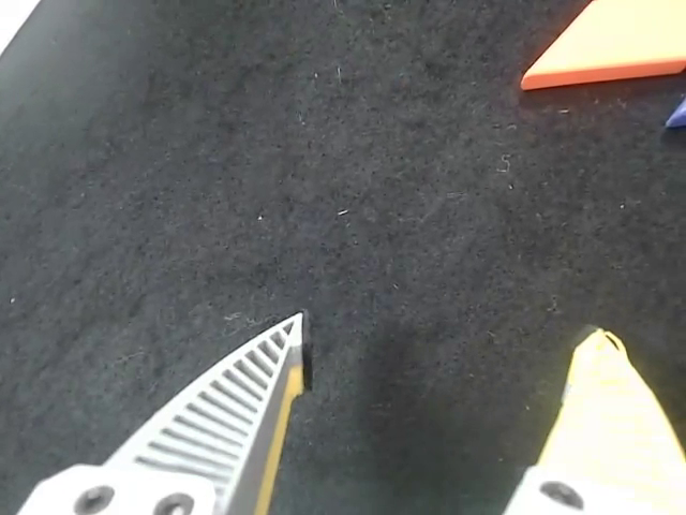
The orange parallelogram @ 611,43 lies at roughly 15.1 centimetres from the camera.
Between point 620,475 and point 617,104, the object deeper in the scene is point 617,104.
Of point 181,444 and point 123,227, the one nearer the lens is point 181,444.
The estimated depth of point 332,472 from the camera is 14.0 centimetres.
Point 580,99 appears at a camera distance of 15.6 centimetres.
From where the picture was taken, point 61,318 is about 16.1 centimetres away.
